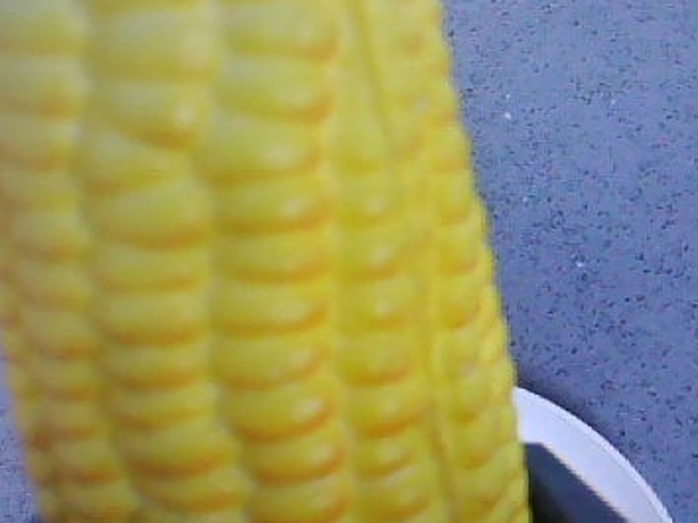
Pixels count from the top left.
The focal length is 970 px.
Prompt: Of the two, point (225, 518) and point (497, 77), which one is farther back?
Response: point (497, 77)

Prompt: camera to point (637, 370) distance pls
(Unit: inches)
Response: about 16.1 in

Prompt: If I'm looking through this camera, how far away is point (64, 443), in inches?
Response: about 3.2 in

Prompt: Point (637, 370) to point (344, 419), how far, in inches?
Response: about 13.8 in

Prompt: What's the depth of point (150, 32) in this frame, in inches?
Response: about 2.8 in

